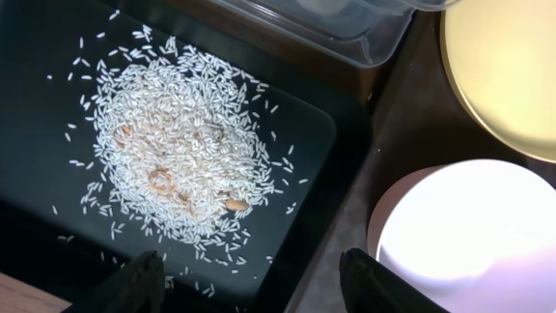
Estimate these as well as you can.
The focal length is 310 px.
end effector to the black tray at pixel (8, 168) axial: 12.3 cm
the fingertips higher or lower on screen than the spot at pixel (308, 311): higher
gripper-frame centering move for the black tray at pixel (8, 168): left: 17.1 cm and down: 3.4 cm
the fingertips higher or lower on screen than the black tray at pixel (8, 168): lower
